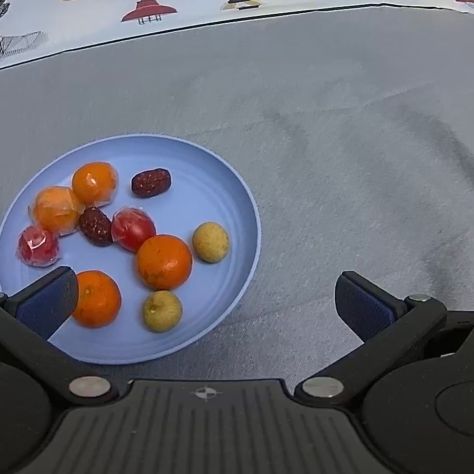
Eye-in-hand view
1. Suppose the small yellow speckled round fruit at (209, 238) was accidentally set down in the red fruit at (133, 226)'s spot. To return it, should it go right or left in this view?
Right
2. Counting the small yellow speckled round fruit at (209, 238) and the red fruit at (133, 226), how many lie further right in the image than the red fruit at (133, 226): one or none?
One
